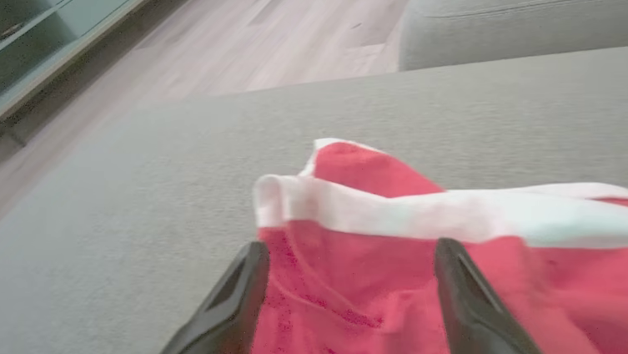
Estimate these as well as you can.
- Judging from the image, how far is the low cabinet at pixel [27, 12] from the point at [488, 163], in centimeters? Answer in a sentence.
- Measured in 3D, the distance from the low cabinet at pixel [27, 12] to the point at [488, 163] is 244.8cm.
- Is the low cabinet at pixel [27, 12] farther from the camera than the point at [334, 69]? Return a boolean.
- True
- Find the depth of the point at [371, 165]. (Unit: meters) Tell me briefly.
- The point at [371, 165] lies at roughly 0.168m from the camera.
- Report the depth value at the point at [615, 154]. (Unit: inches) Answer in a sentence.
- Looking through the camera, the point at [615, 154] is about 7.9in away.
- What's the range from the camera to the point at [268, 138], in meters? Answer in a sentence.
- From where the picture was taken, the point at [268, 138] is about 0.352m away.
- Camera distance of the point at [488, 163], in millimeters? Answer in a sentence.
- In camera coordinates, the point at [488, 163] has a depth of 228mm.
